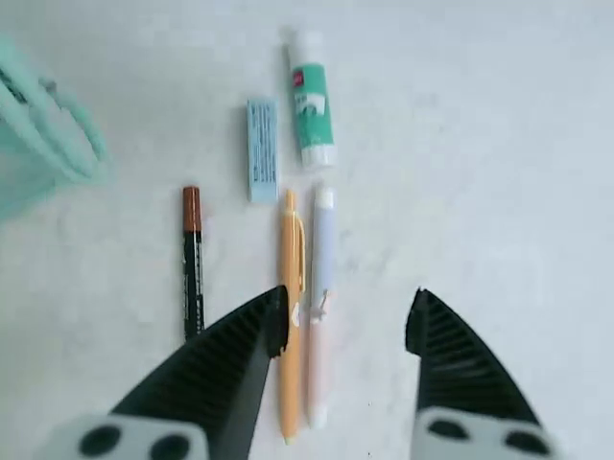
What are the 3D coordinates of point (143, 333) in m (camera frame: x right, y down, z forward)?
(-0.099, 0.060, 0.249)

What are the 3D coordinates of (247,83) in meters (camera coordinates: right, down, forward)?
(-0.042, -0.089, 0.264)

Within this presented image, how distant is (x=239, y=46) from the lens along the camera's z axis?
0.264 metres

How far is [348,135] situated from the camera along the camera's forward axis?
10.90 inches

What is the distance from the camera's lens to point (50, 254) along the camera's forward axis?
0.782 feet

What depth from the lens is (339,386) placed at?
0.271 m

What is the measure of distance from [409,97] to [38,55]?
0.221m

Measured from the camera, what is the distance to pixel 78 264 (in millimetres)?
241

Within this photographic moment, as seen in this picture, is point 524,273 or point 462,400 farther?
point 524,273

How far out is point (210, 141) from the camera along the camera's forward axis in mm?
259

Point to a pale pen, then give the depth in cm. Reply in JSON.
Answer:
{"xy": [320, 287], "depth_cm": 27.0}

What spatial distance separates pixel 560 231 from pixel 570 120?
8.1 centimetres

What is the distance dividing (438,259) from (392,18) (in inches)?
6.40

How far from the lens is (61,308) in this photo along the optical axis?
23.9 cm

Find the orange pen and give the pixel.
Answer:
(294,315)

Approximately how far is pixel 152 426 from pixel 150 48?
237mm

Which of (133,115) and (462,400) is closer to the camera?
(462,400)

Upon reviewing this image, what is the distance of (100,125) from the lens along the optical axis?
9.66 inches
